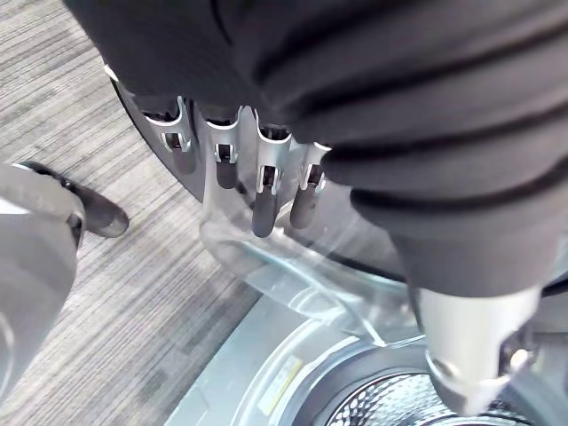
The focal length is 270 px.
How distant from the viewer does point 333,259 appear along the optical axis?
0.711 feet

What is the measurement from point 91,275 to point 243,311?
309 mm

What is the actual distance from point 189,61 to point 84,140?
1.901 feet

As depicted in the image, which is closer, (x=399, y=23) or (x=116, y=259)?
(x=399, y=23)

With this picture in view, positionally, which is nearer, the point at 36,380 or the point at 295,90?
the point at 295,90

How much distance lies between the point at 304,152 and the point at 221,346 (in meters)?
0.58

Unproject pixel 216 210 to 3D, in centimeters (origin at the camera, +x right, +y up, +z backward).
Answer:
(-5.5, 0.9, -20.2)

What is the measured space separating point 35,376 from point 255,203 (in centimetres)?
57.8

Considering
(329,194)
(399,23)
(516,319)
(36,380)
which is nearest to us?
(399,23)

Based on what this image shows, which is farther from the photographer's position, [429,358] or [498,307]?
[429,358]

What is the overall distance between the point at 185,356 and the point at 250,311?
160mm

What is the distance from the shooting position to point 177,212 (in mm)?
576

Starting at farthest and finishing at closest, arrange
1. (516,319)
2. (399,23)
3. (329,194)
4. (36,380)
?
1. (36,380)
2. (329,194)
3. (516,319)
4. (399,23)

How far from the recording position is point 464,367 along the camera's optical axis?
0.365 feet

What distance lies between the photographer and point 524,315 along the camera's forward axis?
70mm

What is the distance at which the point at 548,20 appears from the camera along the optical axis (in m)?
0.04

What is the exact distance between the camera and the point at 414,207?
61 mm

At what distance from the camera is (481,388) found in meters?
0.12

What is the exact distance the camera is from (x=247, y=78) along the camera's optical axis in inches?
2.41

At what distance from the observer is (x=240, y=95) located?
0.07 m

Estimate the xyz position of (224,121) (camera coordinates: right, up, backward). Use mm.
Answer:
(-28, 44, -115)

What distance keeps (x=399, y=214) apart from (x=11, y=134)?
25.77 inches

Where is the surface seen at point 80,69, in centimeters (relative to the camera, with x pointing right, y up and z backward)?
(-40.0, 29.5, -50.9)
